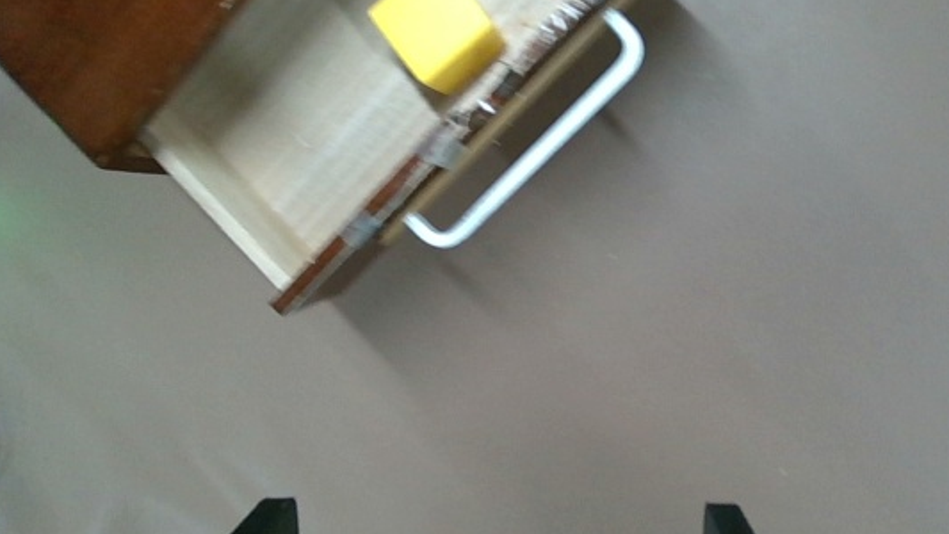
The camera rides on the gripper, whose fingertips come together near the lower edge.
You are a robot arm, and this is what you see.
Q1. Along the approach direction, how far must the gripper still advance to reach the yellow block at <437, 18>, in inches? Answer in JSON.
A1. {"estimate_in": 8.9}

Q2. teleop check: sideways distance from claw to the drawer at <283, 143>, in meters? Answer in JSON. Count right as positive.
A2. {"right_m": -0.158}

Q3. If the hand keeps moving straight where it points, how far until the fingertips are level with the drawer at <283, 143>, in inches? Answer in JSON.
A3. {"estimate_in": 11.4}

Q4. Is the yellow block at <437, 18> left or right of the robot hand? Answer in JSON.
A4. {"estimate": "left"}

